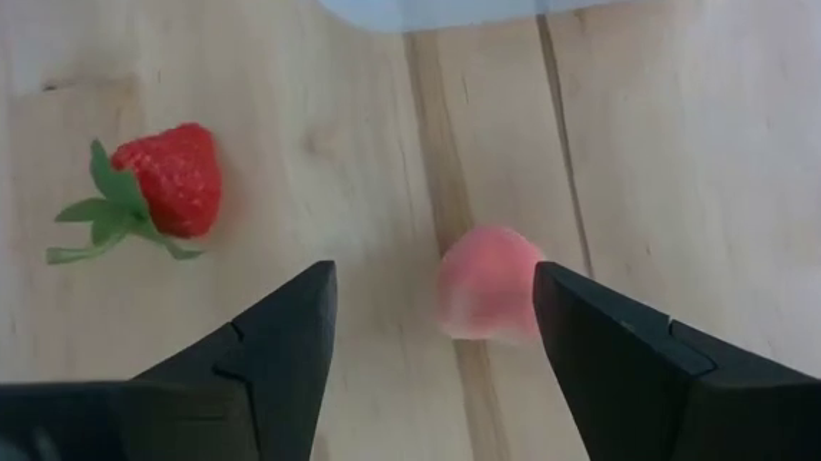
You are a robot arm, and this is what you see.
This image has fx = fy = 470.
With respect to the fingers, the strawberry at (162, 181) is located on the left.
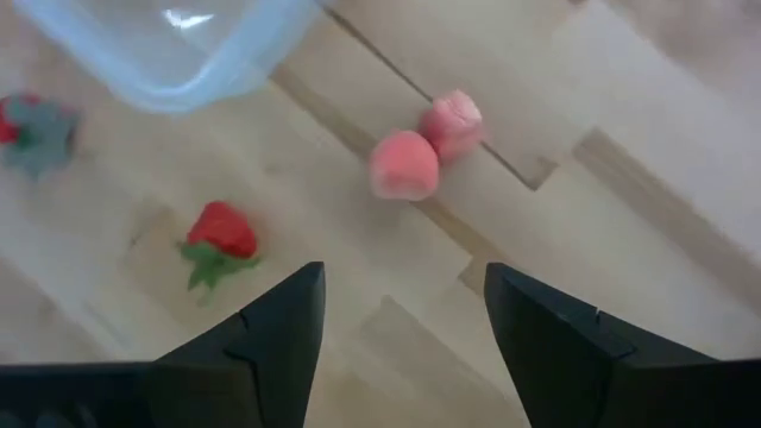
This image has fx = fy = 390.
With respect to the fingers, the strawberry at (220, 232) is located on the left.
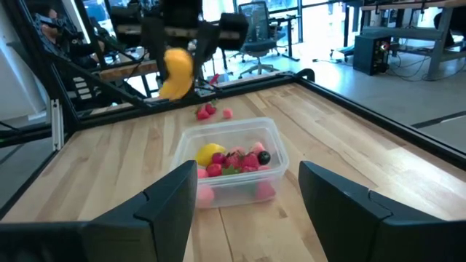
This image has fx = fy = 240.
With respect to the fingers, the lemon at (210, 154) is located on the left.
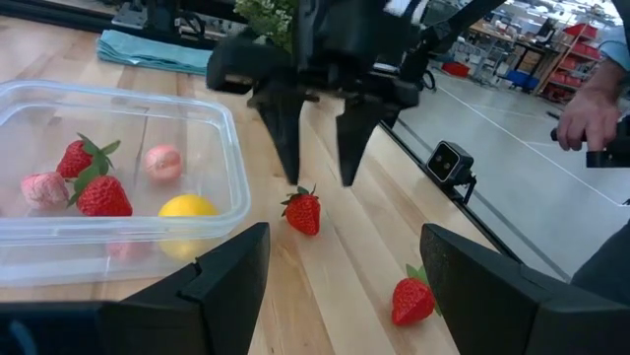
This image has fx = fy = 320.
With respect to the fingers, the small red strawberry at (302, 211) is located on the left.
